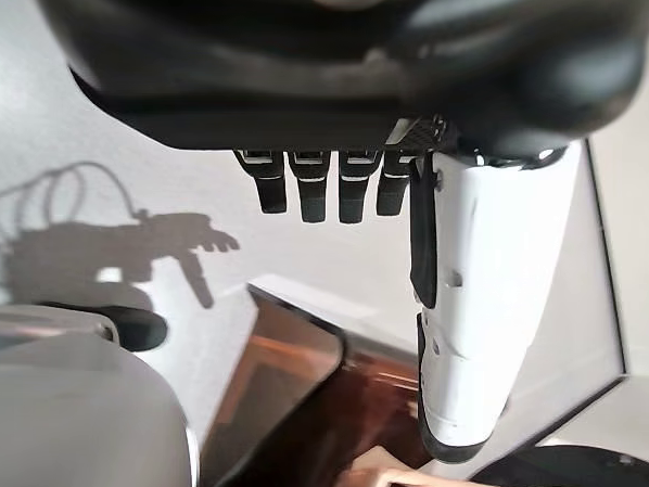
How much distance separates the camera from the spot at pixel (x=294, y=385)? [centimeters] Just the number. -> 65.4
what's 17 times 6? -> 17 times 6 is 102.
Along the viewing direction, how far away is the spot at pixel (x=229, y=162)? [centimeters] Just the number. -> 64.6
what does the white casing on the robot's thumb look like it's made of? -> hard, glossy plastic
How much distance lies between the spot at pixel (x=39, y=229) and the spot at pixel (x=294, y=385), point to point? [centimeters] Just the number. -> 46.7
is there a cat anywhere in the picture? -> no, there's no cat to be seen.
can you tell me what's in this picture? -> it's a close-up of a black and white robot hand with its fingers pointing down, with a shadow of a hand on a pale surface and some brownish, shiny shapes below.
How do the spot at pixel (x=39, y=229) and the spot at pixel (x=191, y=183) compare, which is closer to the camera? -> spot at pixel (x=39, y=229)
